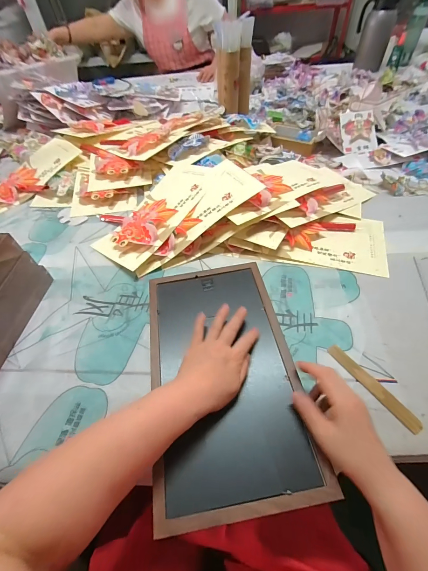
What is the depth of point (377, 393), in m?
0.388
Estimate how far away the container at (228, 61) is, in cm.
87.5
